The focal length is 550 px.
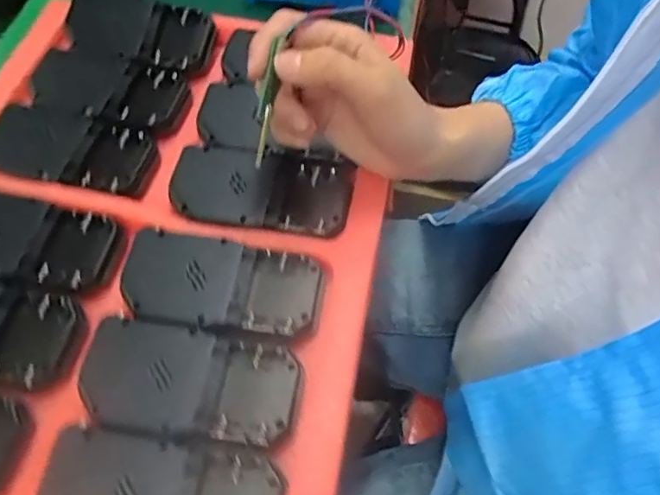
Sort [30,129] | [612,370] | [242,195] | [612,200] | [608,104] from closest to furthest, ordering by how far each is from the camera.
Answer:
[608,104] < [612,370] < [612,200] < [242,195] < [30,129]

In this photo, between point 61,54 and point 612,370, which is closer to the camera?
point 612,370

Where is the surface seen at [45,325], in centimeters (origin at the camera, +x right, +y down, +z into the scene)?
(-16.6, 4.5, 32.0)

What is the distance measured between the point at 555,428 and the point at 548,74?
0.740ft

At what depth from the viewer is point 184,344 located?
11.81 inches

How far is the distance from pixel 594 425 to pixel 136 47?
1.331ft

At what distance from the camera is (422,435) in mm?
588

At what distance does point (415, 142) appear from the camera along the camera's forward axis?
32.2 centimetres

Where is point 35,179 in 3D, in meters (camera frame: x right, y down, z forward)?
(-0.194, -0.045, 0.362)

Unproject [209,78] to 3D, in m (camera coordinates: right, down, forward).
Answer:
(-0.094, -0.132, 0.429)

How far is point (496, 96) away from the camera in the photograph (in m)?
0.374

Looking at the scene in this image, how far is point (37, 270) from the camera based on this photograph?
12.93 inches

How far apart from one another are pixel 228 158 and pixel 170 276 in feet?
0.300

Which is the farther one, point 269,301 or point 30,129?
point 30,129

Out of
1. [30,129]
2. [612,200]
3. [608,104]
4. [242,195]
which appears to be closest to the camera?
[608,104]

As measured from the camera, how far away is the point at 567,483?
0.936ft

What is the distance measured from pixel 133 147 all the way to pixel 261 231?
11.7cm

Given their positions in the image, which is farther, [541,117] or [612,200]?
[541,117]

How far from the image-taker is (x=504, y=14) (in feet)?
3.812

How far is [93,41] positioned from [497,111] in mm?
304

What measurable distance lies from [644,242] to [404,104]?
0.142 m

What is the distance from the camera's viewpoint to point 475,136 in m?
0.346

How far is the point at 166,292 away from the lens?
317mm
